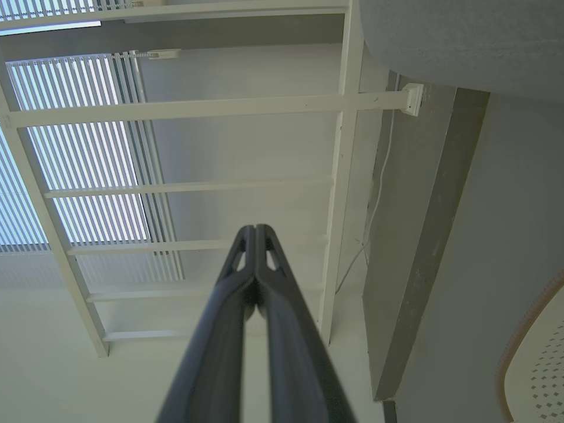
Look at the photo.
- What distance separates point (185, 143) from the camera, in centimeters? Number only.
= 93.7
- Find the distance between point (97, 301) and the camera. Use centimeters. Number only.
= 95.6
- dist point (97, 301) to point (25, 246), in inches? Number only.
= 18.6
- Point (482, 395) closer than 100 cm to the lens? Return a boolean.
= true
